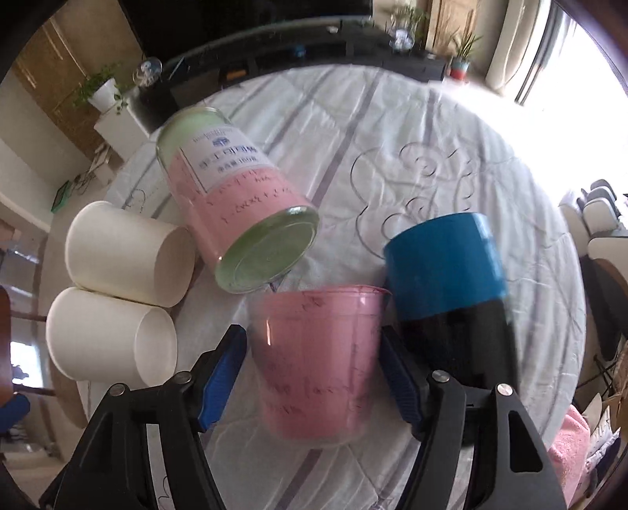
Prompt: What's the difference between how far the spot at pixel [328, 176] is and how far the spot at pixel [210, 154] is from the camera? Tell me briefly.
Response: 6.3 centimeters farther.

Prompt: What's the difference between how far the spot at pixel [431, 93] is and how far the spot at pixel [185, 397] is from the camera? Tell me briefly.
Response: 14.2 centimeters farther.

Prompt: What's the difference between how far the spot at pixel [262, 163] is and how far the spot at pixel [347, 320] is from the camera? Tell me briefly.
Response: 2.7 centimeters farther.

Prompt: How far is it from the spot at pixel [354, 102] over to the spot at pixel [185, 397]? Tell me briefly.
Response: Just about 27.2 centimeters.

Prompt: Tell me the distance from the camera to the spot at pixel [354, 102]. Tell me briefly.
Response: 20.4 centimeters or so.

